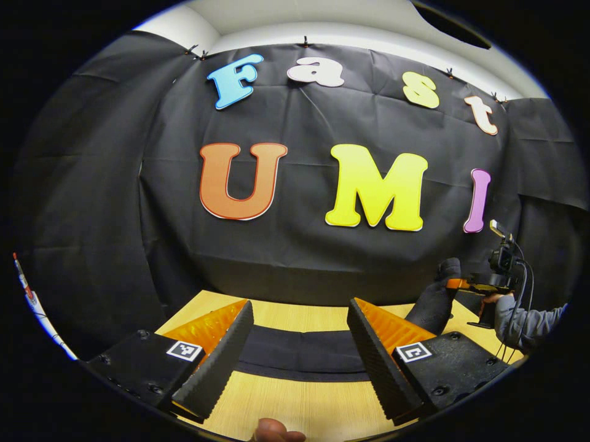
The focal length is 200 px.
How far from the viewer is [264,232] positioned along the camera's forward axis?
21.74 inches

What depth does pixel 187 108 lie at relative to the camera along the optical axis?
0.492 m

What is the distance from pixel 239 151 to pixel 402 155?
0.496 metres

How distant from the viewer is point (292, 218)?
1.788 ft

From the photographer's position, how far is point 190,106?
49.2cm

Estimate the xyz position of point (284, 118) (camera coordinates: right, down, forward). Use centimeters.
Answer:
(-3.4, -34.5, 51.0)

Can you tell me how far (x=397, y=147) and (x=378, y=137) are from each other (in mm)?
70

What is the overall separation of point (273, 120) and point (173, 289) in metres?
0.723

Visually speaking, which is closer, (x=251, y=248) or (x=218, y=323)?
(x=218, y=323)

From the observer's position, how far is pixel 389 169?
0.528m

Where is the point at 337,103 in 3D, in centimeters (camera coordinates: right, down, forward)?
(12.3, -41.3, 49.6)

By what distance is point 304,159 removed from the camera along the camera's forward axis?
0.523m

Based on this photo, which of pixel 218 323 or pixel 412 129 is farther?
pixel 412 129

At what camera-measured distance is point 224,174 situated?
0.529 m

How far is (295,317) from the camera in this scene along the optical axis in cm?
54.1

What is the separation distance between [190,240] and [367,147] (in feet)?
2.055

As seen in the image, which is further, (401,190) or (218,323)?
(401,190)
